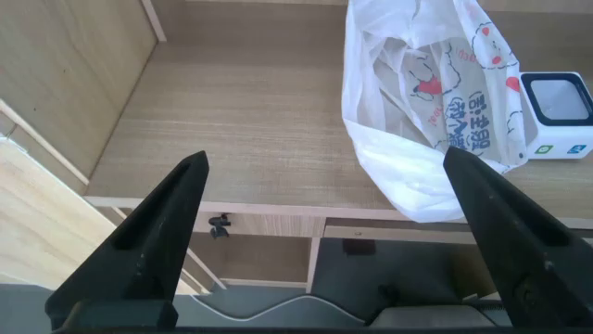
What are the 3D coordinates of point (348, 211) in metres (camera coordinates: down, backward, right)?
(0.050, -0.394, 0.070)

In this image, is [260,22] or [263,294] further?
[263,294]

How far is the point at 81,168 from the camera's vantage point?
0.396 meters

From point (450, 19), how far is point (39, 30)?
1.756 feet

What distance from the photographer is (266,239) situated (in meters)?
0.993

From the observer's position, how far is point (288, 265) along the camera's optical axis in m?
0.952

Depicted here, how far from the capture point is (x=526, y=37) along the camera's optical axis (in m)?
0.621

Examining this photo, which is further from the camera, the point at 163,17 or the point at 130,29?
the point at 163,17

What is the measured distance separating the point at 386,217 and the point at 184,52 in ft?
1.493

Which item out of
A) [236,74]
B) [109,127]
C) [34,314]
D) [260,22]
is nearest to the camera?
[109,127]

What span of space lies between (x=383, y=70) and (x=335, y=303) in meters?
0.762

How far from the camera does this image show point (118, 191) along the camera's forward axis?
1.301ft

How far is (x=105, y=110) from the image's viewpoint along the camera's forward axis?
436 mm

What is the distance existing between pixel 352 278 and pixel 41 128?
944mm

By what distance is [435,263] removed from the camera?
1075 mm

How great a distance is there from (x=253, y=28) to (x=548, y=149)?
0.537m

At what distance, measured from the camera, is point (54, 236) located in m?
0.546

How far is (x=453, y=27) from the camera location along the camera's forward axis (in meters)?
0.467

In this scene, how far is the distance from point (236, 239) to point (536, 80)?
0.853 metres

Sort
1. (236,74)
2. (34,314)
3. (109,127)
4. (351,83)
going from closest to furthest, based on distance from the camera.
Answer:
(351,83) < (109,127) < (236,74) < (34,314)

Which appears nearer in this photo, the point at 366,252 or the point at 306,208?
the point at 306,208

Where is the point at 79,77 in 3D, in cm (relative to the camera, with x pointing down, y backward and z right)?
(-12.2, -38.5, -27.3)

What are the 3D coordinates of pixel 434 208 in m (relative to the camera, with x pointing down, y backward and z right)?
(0.041, -0.358, 0.164)
